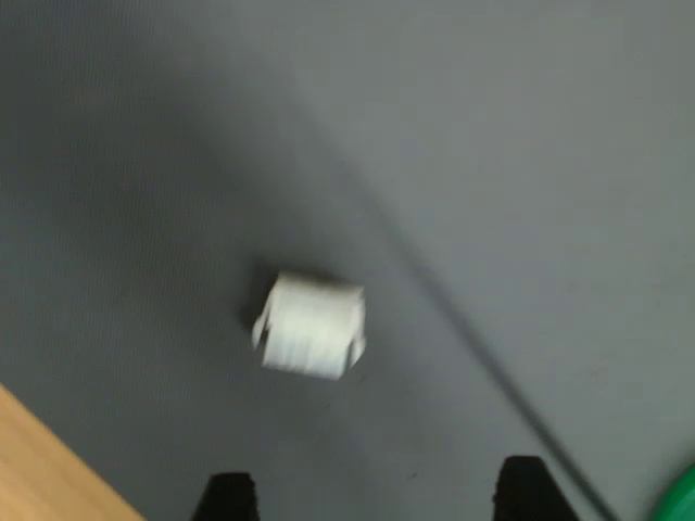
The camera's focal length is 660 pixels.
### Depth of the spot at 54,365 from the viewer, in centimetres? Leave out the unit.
19.7

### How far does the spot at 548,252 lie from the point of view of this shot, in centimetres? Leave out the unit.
18.9

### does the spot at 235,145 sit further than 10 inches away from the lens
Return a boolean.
False

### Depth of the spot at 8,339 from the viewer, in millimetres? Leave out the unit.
194

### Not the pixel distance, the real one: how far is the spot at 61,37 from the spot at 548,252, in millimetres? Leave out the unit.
143

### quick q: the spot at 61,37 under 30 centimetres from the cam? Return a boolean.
True

